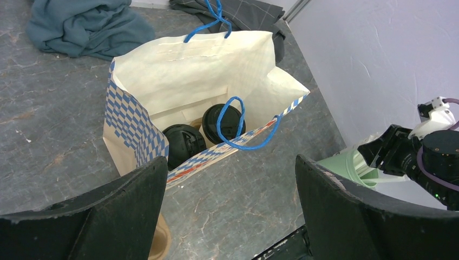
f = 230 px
> What distance separates the black lid at (x=231, y=117) from the camera (centimetres)?
46.6
> how far to the paper bag at (x=174, y=78) from the fingertips
I need it in centimetres.
29.4
